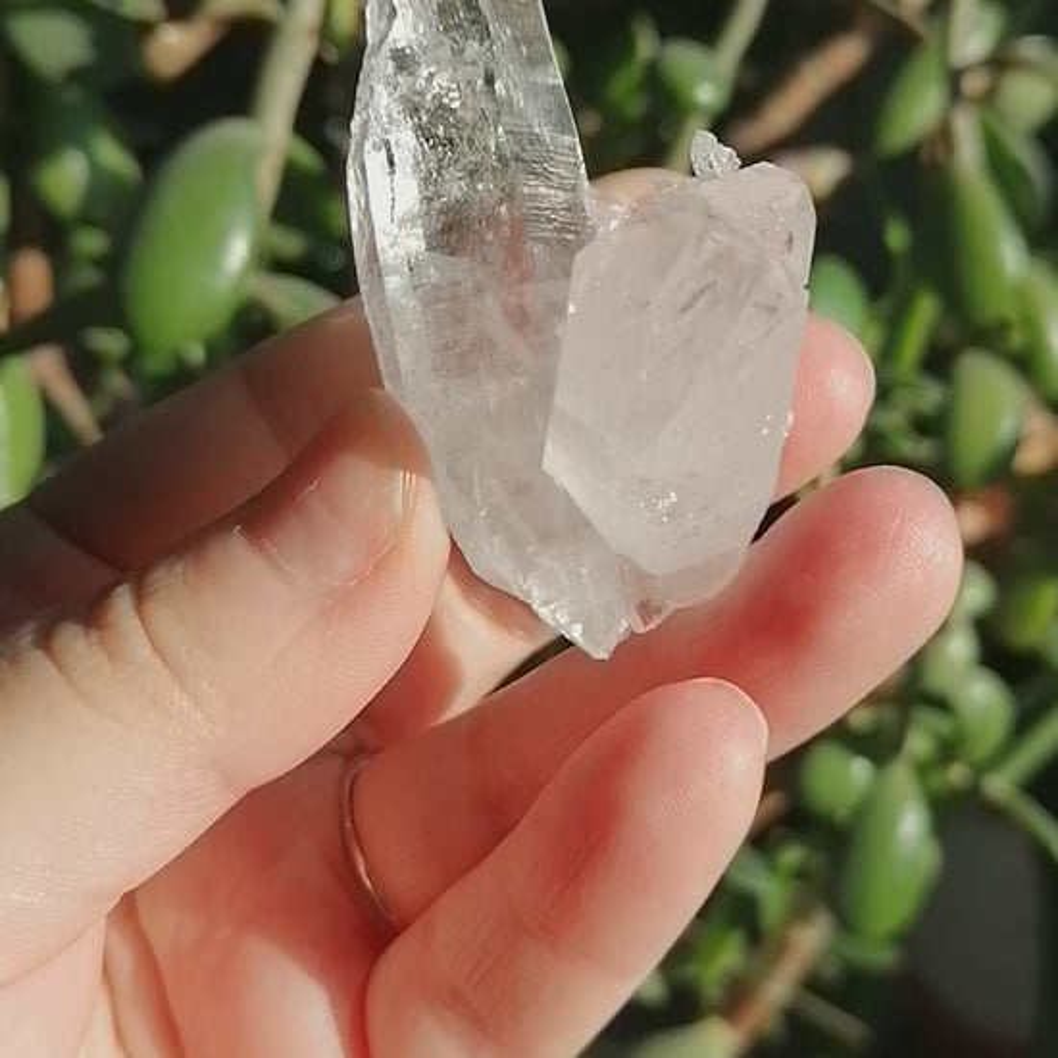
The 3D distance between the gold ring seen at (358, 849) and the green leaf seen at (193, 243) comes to 6.4 cm.
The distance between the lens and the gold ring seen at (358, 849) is 31.7 cm.
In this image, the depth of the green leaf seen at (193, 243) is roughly 29.8 cm.
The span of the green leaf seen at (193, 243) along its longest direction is 2.5 cm.
